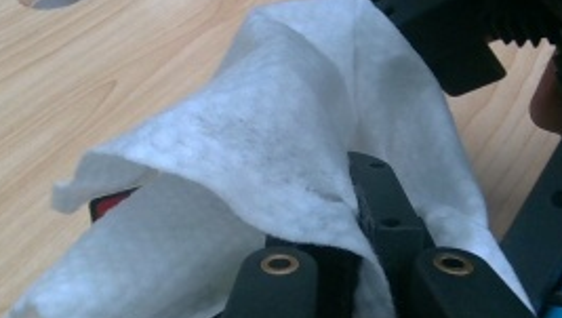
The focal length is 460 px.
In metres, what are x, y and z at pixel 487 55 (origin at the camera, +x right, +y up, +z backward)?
(0.057, 0.029, -0.126)

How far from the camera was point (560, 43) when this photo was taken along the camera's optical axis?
0.311 ft

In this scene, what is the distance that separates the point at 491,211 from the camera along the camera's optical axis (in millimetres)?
201

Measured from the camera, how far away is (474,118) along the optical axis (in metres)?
0.236

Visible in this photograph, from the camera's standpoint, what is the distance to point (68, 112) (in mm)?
242

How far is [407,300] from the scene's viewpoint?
2.95 inches

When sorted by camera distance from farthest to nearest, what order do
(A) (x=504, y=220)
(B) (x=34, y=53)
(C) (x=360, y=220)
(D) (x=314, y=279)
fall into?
(B) (x=34, y=53) → (A) (x=504, y=220) → (C) (x=360, y=220) → (D) (x=314, y=279)

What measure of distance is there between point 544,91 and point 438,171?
0.057 m

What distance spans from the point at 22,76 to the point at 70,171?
0.080 meters

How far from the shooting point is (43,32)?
0.285 meters

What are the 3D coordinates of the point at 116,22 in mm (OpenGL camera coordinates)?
(-102, 85, -290)

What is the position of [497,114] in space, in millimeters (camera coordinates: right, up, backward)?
(115, 23, -238)

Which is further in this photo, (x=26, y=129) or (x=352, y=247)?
(x=26, y=129)

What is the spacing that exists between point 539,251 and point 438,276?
2.6 centimetres

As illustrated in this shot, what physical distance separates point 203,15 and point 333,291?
0.249 meters

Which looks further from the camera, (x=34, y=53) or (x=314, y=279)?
(x=34, y=53)

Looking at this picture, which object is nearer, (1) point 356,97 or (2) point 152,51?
(1) point 356,97

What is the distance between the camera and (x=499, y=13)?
0.340ft

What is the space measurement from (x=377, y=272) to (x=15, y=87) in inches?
9.73

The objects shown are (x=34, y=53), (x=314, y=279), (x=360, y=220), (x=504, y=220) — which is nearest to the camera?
(x=314, y=279)

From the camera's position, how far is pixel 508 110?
0.788ft

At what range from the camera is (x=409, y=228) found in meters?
0.076

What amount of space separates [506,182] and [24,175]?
22.6cm
